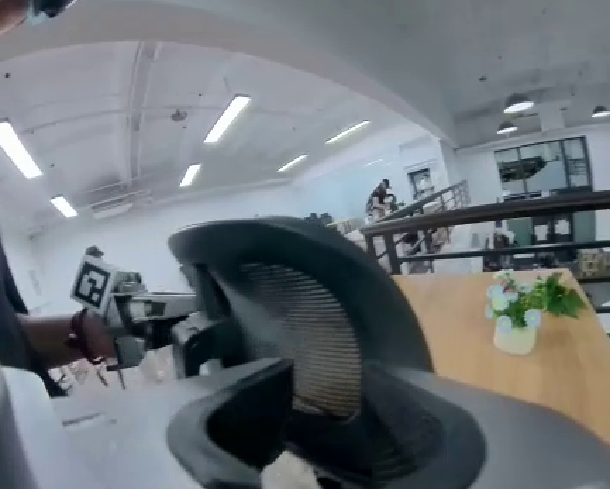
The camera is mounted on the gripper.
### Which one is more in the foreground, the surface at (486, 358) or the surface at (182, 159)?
The surface at (486, 358).

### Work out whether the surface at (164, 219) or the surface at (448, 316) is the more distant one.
The surface at (164, 219).

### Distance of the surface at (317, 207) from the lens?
About 243.8 in.

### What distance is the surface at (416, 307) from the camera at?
About 28.1 in.

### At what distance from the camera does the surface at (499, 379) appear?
About 11.8 in.

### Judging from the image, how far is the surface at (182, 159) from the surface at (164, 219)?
About 62.2 in.

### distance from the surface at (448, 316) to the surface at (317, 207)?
About 226.7 in.

